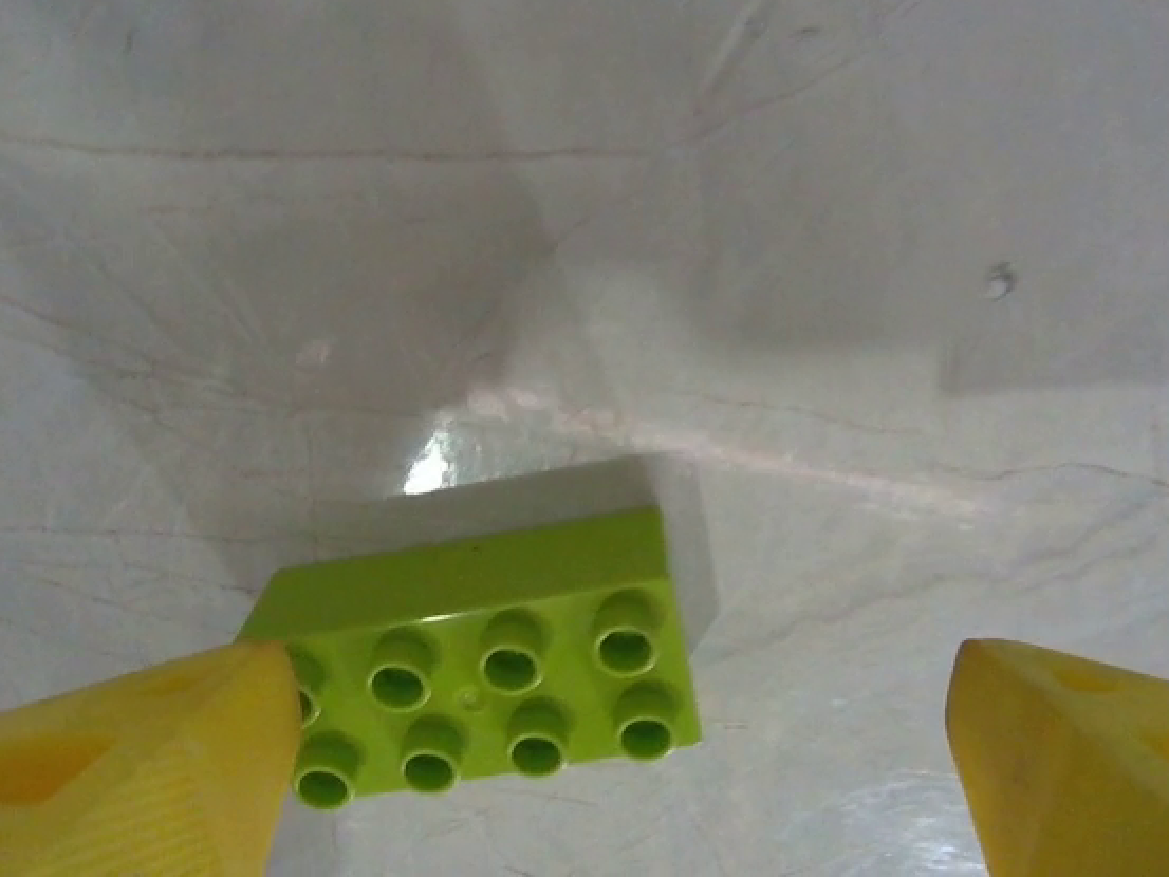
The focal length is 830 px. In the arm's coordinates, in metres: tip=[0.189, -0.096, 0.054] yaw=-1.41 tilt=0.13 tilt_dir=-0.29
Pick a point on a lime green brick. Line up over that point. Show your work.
Lime green brick: at (478, 664)
Going straight down, the gripper lands at: (609, 568)
Offset right in the picture ~ -0.018 m
Offset up in the picture ~ -0.012 m
Picture right, in the arm's axes = (cos(yaw), sin(yaw)) = (cos(-1.41), sin(-1.41)) = (0.160, -0.987)
Picture up, in the arm's axes = (-sin(yaw), cos(yaw)) = (0.987, 0.160)
Move = offset right * picture right + offset up * picture up = -0.018 * (0.160, -0.987) + (-0.012) * (0.987, 0.160) = (-0.015, 0.016) m
Target = tip + move = (0.189, -0.096) + (-0.015, 0.016) = (0.174, -0.080) m
Length of the move = sqrt((-0.015)**2 + 0.016**2) = 0.022 m
Lined up before the move (within 0.02 m)? 0.022 >= 0.02, so no
